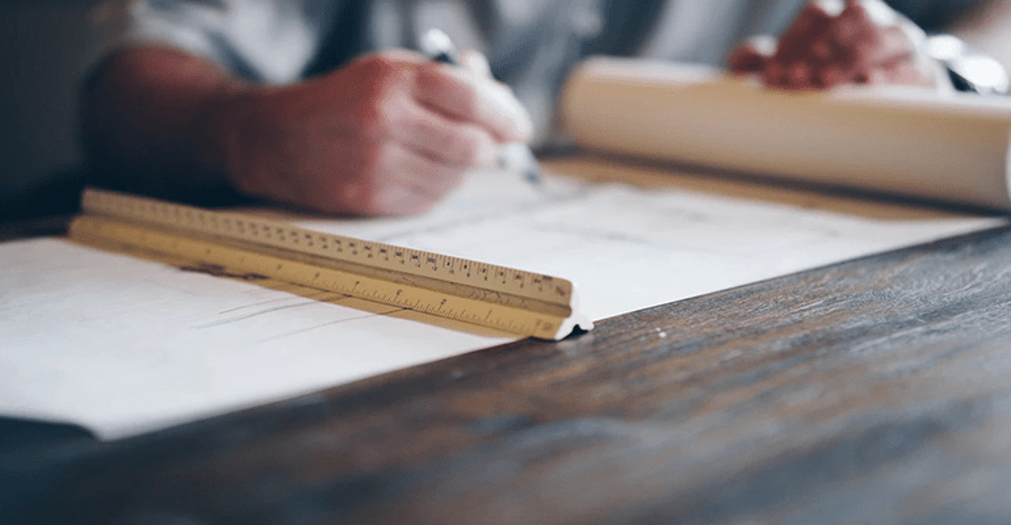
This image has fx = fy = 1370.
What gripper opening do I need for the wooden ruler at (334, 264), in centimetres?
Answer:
2.2 cm
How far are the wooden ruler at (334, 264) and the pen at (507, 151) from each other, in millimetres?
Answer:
285 mm
